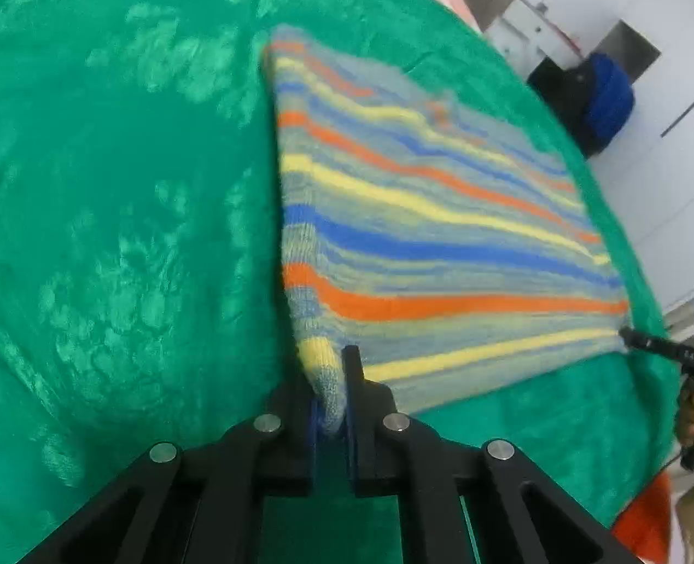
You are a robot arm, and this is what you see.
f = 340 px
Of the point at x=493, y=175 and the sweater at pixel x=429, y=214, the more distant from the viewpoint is the point at x=493, y=175.
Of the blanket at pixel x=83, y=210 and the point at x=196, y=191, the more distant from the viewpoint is the point at x=196, y=191.
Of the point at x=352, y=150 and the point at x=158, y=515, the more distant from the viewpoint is the point at x=352, y=150.
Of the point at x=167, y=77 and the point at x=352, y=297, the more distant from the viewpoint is the point at x=167, y=77.
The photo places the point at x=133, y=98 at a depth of 5.8 in.
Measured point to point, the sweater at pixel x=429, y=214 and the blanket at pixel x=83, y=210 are 6.7 in apart.
